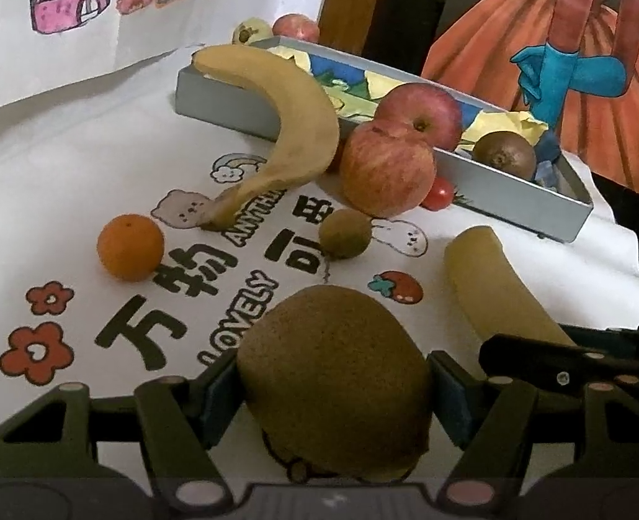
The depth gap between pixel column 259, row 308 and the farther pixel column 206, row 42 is 259 mm.
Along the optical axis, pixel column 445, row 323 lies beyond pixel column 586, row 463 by 169 mm.
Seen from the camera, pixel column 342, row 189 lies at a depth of 293 mm.
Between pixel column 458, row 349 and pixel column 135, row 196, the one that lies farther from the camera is pixel column 135, row 196.
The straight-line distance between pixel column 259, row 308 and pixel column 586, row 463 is 162 mm.
